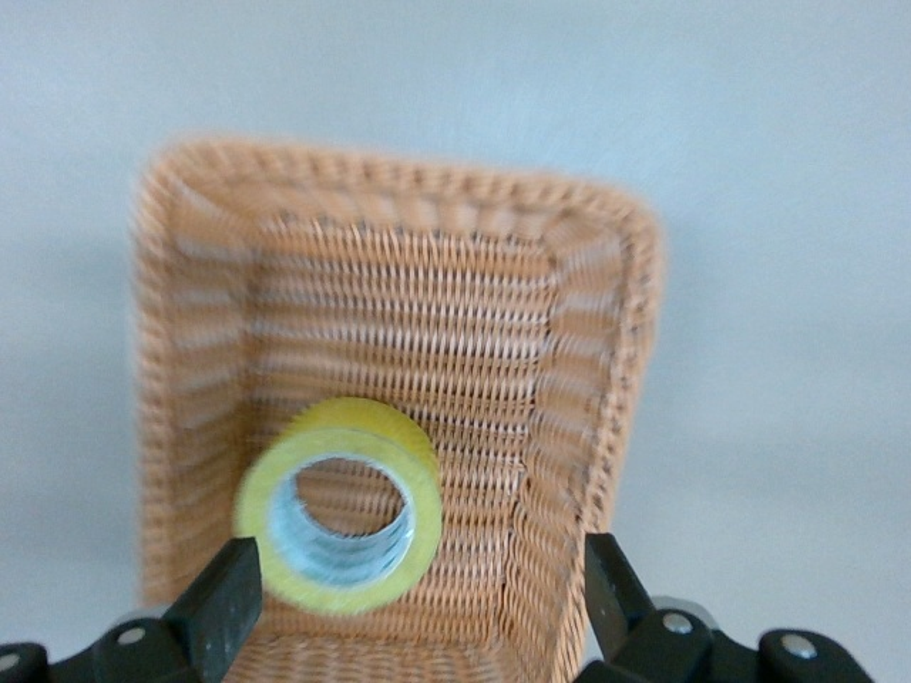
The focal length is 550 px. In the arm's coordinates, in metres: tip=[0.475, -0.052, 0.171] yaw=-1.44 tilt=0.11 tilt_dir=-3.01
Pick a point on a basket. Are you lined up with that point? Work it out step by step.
Basket: pixel (413, 299)
Going straight down, the gripper lands at: (437, 383)
Error right in the image ≈ -0.013 m
Error up in the image ≈ 0.050 m
Image right, in the arm's axes = (cos(yaw), sin(yaw)) = (cos(-1.44), sin(-1.44)) = (0.130, -0.991)
Image up, in the arm's axes = (-sin(yaw), cos(yaw)) = (0.991, 0.130)
Move = error right * image right + error up * image up = -0.013 * (0.130, -0.991) + 0.050 * (0.991, 0.130) = (0.048, 0.019) m
Target = tip + move = (0.475, -0.052) + (0.048, 0.019) = (0.523, -0.033) m
Distance to move = sqrt(0.048^2 + 0.019^2) = 0.052 m
Lined up (within 0.02 m)? 0.052 >= 0.02, so no
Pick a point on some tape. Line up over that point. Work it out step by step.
Tape: pixel (373, 424)
Going straight down, the gripper lands at: (437, 383)
Error right in the image ≈ -0.034 m
Error up in the image ≈ -0.014 m
Image right, in the arm's axes = (cos(yaw), sin(yaw)) = (cos(-1.44), sin(-1.44)) = (0.130, -0.991)
Image up, in the arm's axes = (-sin(yaw), cos(yaw)) = (0.991, 0.130)
Move = error right * image right + error up * image up = -0.034 * (0.130, -0.991) + (-0.014) * (0.991, 0.130) = (-0.018, 0.032) m
Target = tip + move = (0.475, -0.052) + (-0.018, 0.032) = (0.457, -0.020) m
Distance to move = sqrt((-0.018)^2 + 0.032^2) = 0.037 m
Lined up before moving (within 0.02 m)? 0.037 >= 0.02, so no
